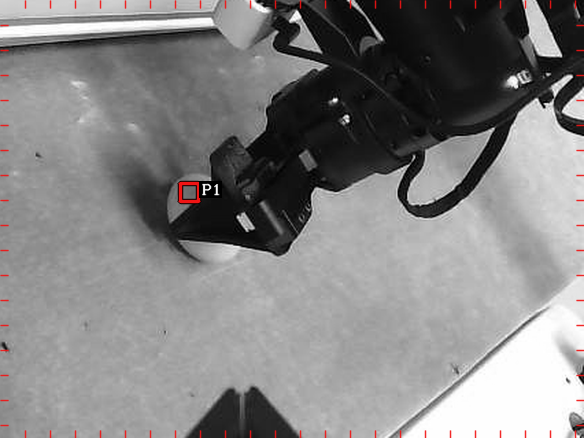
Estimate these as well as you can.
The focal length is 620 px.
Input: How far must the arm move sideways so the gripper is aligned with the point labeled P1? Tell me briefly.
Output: Roughly 33 millimetres to the left.
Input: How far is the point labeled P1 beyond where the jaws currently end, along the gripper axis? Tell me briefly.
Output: The point labeled P1: 258 millimetres.
